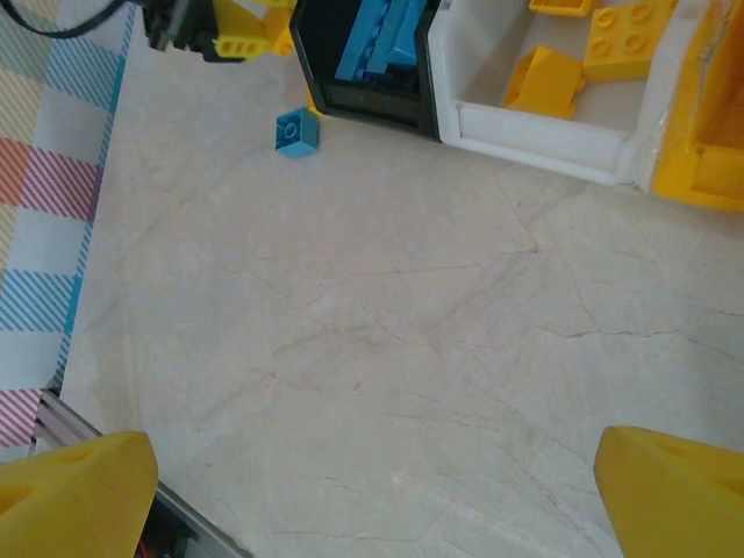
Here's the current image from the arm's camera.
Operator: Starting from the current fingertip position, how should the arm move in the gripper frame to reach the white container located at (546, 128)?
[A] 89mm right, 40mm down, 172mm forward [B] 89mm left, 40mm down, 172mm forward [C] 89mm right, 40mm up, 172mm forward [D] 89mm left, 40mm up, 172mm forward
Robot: [C]
